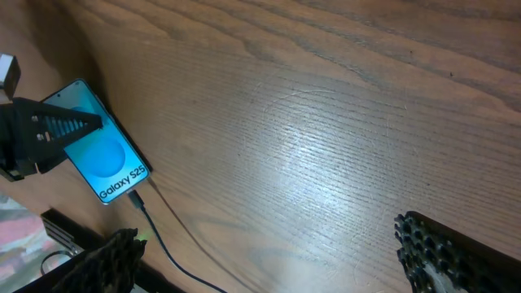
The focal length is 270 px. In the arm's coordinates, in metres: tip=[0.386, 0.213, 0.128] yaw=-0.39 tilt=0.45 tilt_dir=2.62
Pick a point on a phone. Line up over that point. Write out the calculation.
Phone: at (103, 157)
Spot straight below the gripper: (333, 133)
Error right in the image ≈ -0.264 m
Error up in the image ≈ -0.063 m
Image right, in the arm's axes = (cos(yaw), sin(yaw)) = (cos(-0.39), sin(-0.39)) = (0.925, -0.380)
Image up, in the arm's axes = (-sin(yaw), cos(yaw)) = (0.380, 0.925)
Move = error right × image right + error up × image up = -0.264 × (0.925, -0.380) + (-0.063) × (0.380, 0.925) = (-0.268, 0.042) m
New position = tip + move = (0.386, 0.213) + (-0.268, 0.042) = (0.118, 0.255) m
Distance to move = √((-0.268)² + 0.042²) = 0.271 m
Lined up already (within 0.02 m)? 0.271 ≥ 0.02, so no
